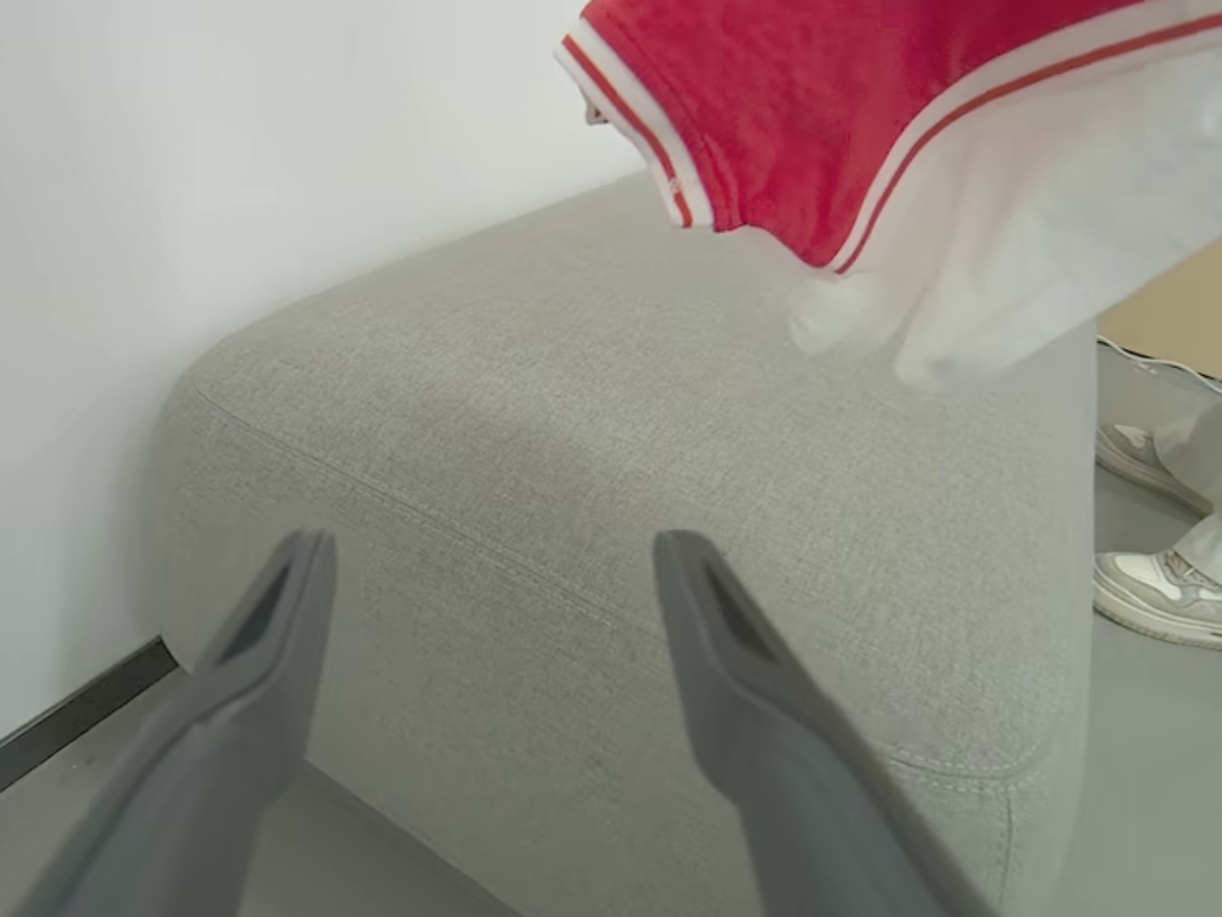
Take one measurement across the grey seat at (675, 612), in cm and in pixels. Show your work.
Real span ≈ 50.4 cm
Edge pixels: (162, 430), (1080, 757)
Span in the image = √((1080 - 162)² + (757 - 430)²) = 975 px
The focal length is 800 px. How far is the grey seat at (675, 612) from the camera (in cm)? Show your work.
Distance from the camera = focal length · real span / span in the image = 800 · 50.4 / 975 = 41.4 cm
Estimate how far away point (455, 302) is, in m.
0.530
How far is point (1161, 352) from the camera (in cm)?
143.0
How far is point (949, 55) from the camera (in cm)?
25.2
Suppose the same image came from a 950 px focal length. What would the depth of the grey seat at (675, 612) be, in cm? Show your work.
Distance from the camera = focal length · real span / span in the image = 950 · 50.4 / 975 = 49.1 cm
